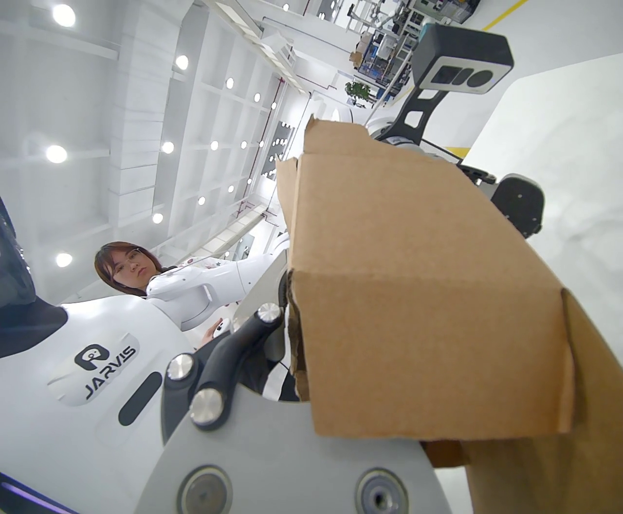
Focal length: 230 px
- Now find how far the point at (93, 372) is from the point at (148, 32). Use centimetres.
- 461.3 cm
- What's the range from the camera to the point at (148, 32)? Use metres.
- 2.956 m
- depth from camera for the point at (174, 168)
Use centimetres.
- 454.4 cm
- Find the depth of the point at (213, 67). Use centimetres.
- 427.1 cm
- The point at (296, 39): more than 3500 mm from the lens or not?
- yes
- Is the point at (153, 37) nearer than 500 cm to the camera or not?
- yes
